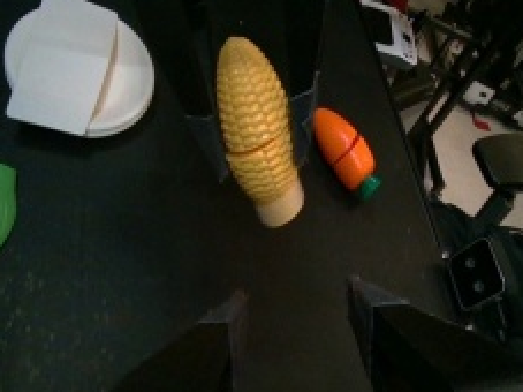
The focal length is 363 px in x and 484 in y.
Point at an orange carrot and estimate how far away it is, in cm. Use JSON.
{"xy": [342, 148], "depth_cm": 33.6}
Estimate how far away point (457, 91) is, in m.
1.892
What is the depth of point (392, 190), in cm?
39.2
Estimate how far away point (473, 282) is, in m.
0.348
